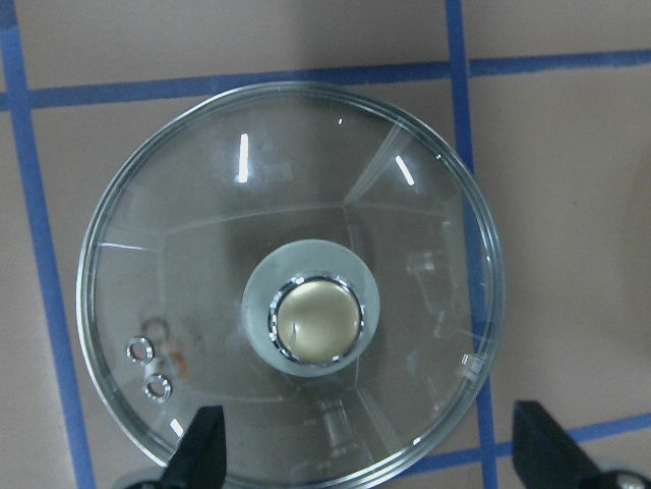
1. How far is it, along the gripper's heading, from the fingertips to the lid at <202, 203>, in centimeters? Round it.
11cm
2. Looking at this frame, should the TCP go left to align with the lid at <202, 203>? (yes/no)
yes
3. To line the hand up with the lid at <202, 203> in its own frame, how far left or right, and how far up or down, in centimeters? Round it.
left by 8cm, up by 7cm
